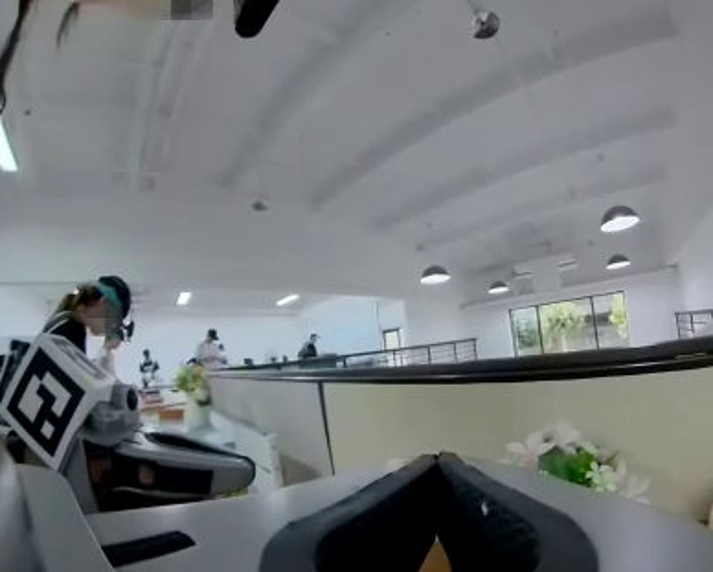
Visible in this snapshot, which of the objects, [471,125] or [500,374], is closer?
[500,374]

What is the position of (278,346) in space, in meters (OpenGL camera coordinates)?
(-1.658, -1.230, -5.833)

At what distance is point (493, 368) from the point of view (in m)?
0.462

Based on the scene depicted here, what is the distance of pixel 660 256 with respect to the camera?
123.90 inches

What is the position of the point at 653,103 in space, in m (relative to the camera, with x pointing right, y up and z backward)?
(3.210, 2.355, -1.764)

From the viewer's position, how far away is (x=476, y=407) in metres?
0.446

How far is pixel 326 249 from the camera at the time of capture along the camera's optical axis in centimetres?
516.8

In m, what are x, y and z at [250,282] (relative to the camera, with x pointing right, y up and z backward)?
(-1.835, 0.081, -4.915)

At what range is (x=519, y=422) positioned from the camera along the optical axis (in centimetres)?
37.8

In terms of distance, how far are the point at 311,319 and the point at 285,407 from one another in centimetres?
509.9

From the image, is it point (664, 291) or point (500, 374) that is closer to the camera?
point (500, 374)

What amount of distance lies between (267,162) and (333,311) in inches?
127.66

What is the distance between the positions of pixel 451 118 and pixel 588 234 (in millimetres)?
3663

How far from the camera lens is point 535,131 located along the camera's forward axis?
2834mm

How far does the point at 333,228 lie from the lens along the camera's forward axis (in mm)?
5160

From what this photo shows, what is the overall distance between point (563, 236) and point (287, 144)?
5.137 metres

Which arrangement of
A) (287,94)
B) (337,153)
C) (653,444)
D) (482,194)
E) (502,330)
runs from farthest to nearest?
(502,330) → (482,194) → (337,153) → (287,94) → (653,444)

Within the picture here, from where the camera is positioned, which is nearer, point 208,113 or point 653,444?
point 653,444

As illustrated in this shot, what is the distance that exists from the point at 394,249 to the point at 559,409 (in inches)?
213.90

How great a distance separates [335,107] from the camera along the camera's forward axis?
117.89 inches

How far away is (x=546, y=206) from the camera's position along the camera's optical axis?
3.966m

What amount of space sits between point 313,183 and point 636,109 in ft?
14.704

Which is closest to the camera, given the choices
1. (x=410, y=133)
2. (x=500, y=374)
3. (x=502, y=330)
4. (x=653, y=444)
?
(x=653, y=444)
